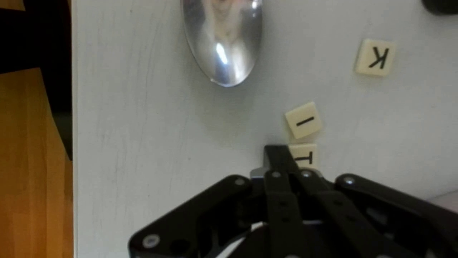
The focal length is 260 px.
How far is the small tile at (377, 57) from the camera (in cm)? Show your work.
Actual span ≈ 2.0 cm
Endpoints: (358, 55), (393, 60)
Apparent span = √((393 - 358)² + (60 - 55)²) = 35 px
Depth = focal length × actual span / apparent span = 260 × 2.0 / 35 = 14.9 cm
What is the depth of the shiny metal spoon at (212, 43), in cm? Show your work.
Actual span ≈ 3.5 cm
Endpoints: (188, 43), (259, 43)
Apparent span = 259 - 188 = 71 px
Depth = focal length × actual span / apparent span = 260 × 3.5 / 71 = 12.8 cm
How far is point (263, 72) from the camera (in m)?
0.151
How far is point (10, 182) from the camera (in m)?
0.845
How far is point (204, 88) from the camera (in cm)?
15.3
